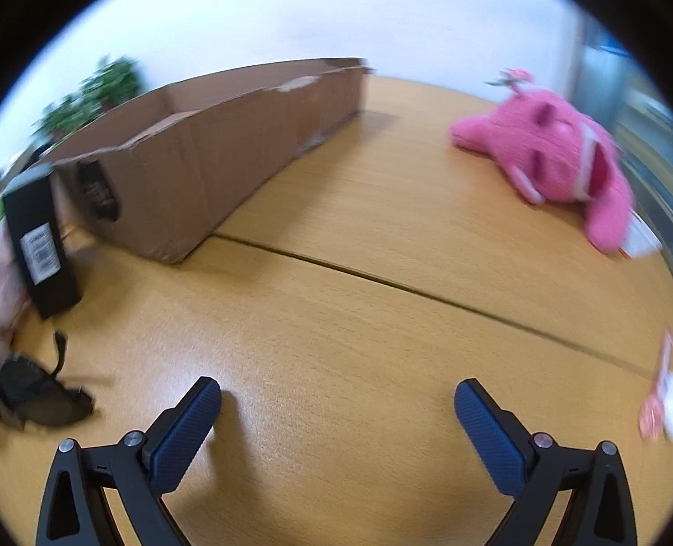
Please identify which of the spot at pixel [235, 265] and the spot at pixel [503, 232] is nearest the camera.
The spot at pixel [235, 265].
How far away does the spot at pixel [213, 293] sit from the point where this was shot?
14.7 centimeters.
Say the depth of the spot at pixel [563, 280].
15.5 centimeters.
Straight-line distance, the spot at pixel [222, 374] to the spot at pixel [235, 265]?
6.8 centimeters.
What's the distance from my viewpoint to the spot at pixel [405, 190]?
21.2 centimeters.
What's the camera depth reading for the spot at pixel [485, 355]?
12.1 centimeters.
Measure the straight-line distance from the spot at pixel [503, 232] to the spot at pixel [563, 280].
6.1 centimeters.
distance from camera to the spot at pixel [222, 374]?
11.6 centimeters.
